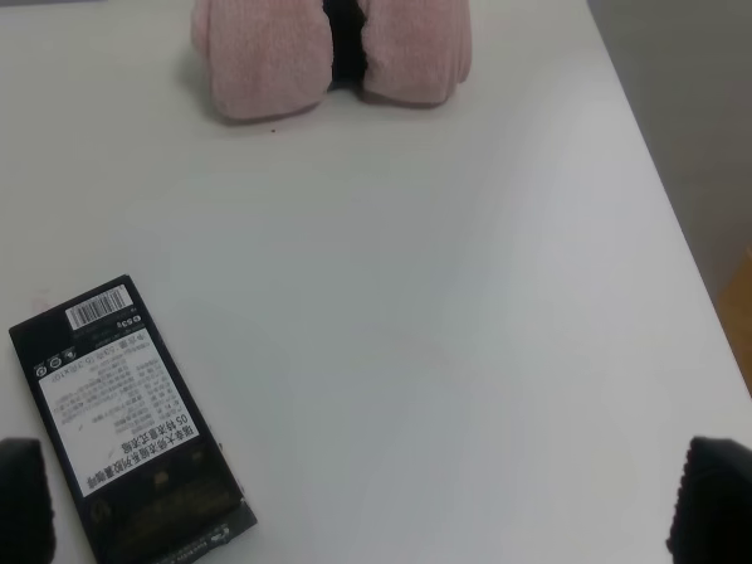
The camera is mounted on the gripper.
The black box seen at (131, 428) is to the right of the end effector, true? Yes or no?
No.
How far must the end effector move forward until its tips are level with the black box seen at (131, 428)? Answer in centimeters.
~17.3 centimeters.
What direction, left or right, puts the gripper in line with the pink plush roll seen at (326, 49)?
Left.
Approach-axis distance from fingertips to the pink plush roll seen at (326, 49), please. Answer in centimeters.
~40.1 centimeters.
